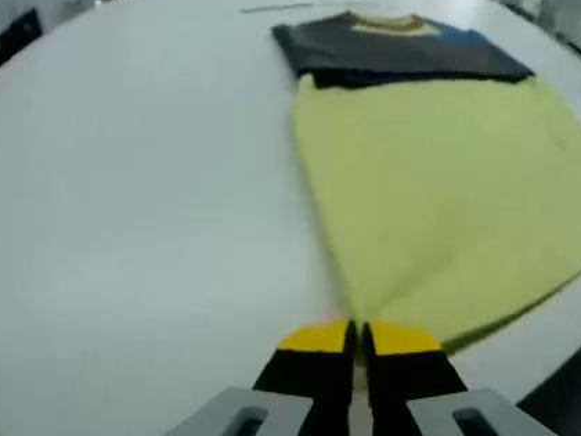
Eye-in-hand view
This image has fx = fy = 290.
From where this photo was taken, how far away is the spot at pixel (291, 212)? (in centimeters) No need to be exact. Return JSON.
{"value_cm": 18}

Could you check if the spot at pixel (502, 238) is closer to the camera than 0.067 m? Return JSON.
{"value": false}

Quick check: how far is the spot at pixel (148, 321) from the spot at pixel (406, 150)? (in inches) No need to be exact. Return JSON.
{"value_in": 8}

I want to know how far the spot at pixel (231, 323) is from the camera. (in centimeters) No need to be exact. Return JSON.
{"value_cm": 15}

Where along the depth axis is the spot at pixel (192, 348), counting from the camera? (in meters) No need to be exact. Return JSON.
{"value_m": 0.14}

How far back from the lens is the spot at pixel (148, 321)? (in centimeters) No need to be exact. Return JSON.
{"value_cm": 15}

